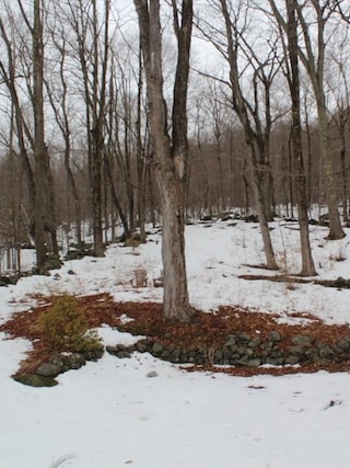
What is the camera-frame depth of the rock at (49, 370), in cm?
568.8
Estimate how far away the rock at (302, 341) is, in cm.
734.2
